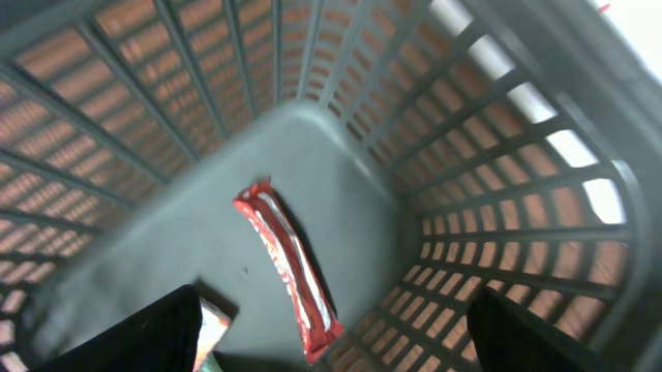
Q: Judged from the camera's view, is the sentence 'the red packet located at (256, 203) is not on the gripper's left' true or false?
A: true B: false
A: B
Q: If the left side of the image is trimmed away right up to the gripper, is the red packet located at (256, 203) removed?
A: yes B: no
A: A
